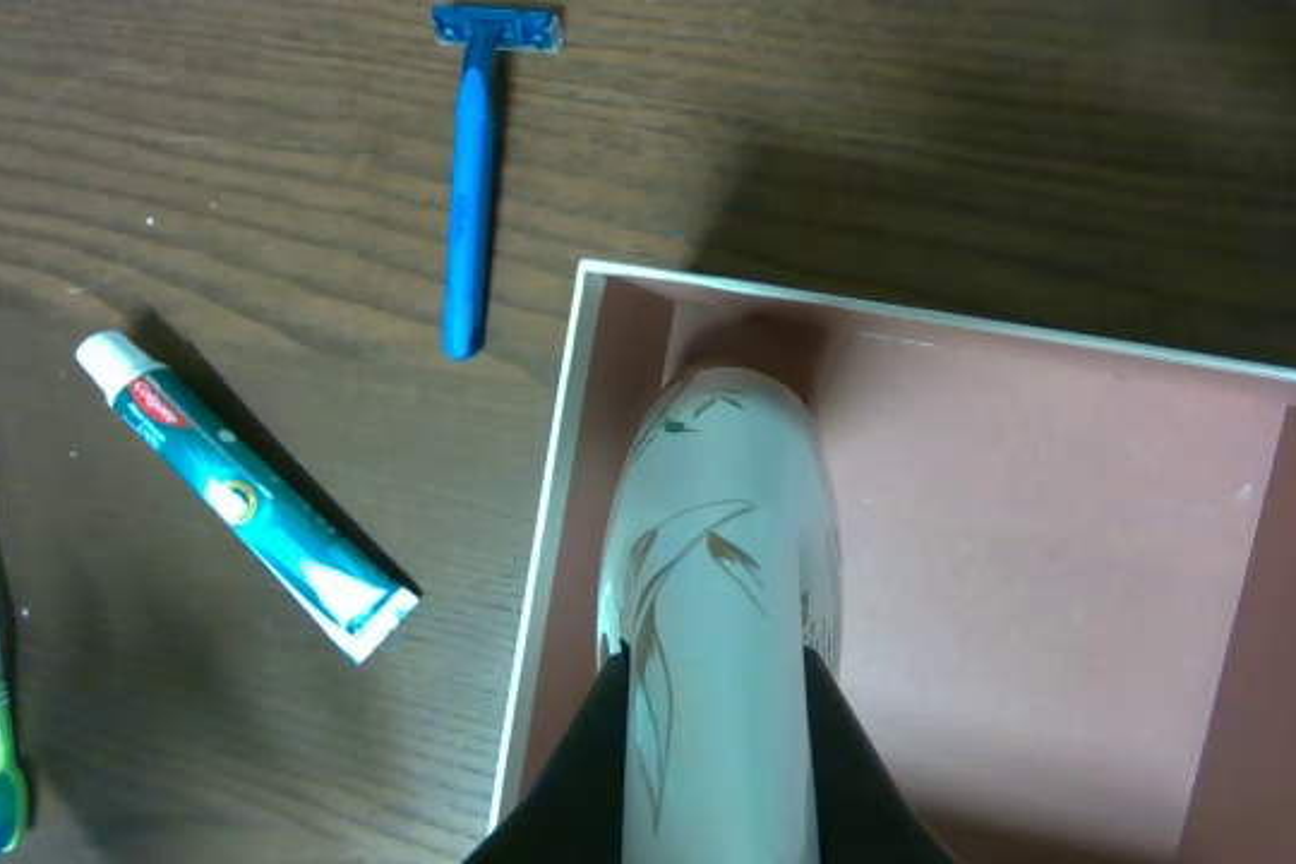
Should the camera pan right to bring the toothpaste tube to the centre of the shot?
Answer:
No
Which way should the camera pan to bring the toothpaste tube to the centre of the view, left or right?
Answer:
Left
